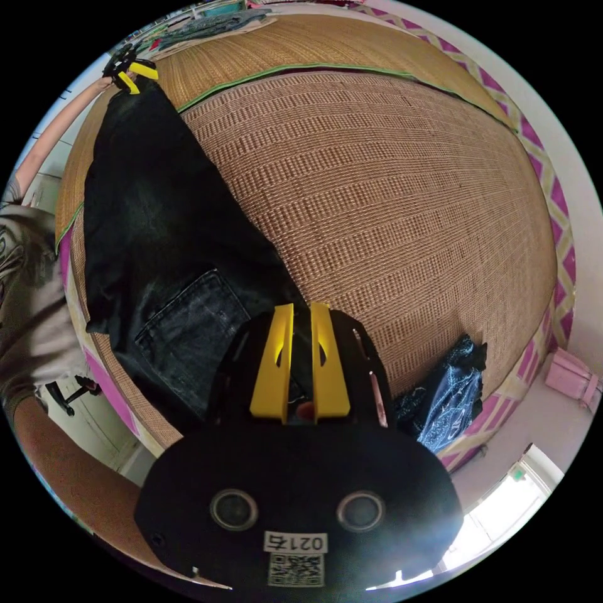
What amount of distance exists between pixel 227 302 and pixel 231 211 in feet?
0.40

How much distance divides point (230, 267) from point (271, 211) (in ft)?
0.30

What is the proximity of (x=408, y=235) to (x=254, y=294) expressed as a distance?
24.1 cm

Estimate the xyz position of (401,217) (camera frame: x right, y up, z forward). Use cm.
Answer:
(14.7, 13.4, 22.6)

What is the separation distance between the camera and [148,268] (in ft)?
0.67

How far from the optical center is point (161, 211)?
19.7 cm

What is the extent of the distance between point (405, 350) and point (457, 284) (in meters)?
0.16

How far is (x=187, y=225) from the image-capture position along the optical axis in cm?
20.4

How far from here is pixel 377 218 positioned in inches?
8.84

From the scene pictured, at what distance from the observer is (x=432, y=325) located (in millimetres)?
256

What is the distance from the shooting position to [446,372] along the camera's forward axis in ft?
0.76

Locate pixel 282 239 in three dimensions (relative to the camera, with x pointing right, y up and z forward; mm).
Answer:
(-28, 87, 221)

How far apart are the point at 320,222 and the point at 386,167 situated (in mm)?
153

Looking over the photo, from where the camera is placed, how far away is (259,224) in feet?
0.71

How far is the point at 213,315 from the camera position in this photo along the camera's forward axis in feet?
0.72

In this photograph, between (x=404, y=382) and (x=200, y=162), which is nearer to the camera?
(x=200, y=162)

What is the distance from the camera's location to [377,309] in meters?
0.24

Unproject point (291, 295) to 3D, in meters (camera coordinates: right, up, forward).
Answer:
(-0.016, 0.014, 0.225)

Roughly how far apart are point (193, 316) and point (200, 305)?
0.02m
